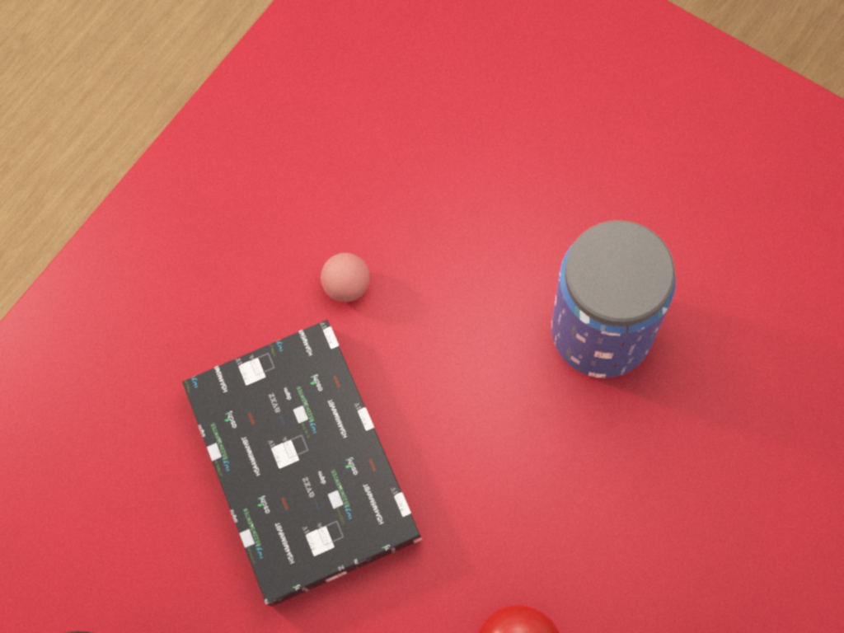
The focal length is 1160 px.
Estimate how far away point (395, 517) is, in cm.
94.2
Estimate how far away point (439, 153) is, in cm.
107.4
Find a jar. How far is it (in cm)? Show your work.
Pixel: (611, 297)
Edges: (559, 276), (662, 320)
Size in pixels = √((662 - 559)² + (320 - 276)²) = 112 px
Real size ≈ 8.4 cm
Distance = focal length · real size / size in pixels = 1160 · 8.4 / 112 = 87.0 cm
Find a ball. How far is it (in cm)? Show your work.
Pixel: (344, 277)
Edges: (321, 277), (369, 277)
Size in pixels = 369 - 321 = 48 px
Real size ≈ 4.2 cm
Distance = focal length · real size / size in pixels = 1160 · 4.2 / 48 = 101.5 cm
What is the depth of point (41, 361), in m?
1.03
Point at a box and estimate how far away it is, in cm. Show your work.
Pixel: (300, 463)
Edges: (250, 352), (345, 574)
Size in pixels = √((345 - 250)² + (574 - 352)²) = 241 px
Real size ≈ 20.5 cm
Distance = focal length · real size / size in pixels = 1160 · 20.5 / 241 = 98.7 cm
